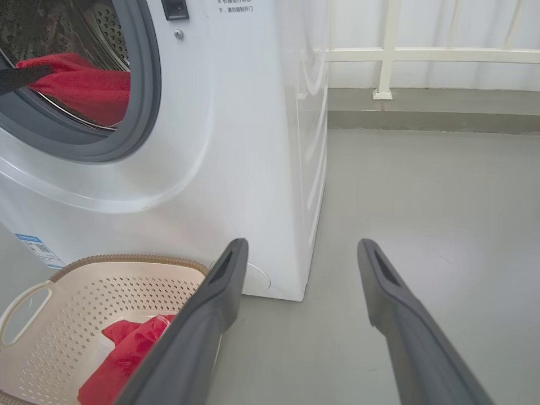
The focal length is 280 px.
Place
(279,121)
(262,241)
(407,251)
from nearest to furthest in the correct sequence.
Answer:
(279,121) → (262,241) → (407,251)

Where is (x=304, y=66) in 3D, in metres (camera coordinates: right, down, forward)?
(0.039, -0.156, 0.315)

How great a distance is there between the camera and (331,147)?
897mm

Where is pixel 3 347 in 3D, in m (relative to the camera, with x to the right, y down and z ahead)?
(-0.351, 0.191, 0.374)

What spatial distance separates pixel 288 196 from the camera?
1.051ft

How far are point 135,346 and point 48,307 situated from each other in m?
0.161

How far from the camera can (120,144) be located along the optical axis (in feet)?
1.189

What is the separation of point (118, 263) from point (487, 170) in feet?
2.996

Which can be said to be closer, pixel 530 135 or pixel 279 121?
pixel 279 121

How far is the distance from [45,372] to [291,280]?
0.381m

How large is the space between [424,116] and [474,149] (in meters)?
0.199

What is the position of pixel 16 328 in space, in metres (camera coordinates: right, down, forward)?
(-0.481, 0.239, 0.544)

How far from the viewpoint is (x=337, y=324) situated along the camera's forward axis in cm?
45.7

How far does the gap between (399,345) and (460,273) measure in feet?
1.795

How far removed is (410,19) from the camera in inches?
35.12

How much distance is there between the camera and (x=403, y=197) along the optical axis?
2.243ft

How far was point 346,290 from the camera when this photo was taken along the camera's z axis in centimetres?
50.4

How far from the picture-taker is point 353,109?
0.961 m

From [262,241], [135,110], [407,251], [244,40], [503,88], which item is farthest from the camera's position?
[503,88]

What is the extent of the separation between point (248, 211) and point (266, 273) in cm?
12.9

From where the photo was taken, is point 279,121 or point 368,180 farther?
point 368,180

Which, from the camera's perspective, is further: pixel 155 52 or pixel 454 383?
pixel 155 52

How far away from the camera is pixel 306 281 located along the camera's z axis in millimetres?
487
